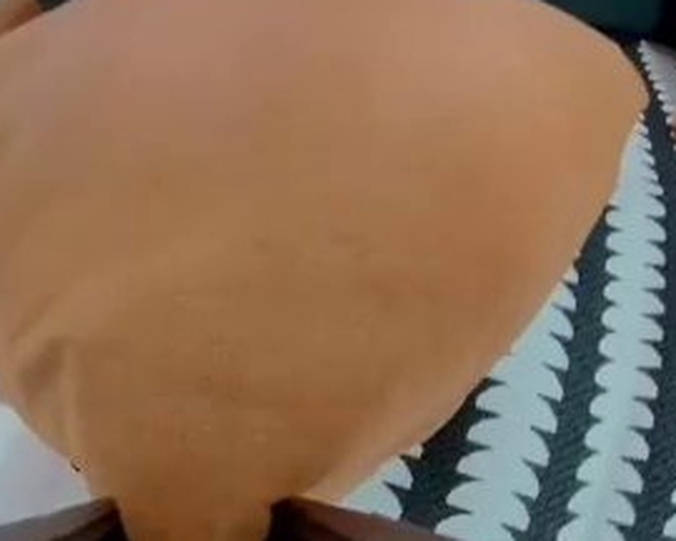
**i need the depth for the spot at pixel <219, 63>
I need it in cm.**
14.0cm.

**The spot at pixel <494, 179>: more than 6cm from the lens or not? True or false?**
True.

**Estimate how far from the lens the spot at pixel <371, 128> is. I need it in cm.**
14.2cm.

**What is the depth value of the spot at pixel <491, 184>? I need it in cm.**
15.2cm.

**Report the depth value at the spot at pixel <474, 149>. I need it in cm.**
15.3cm.

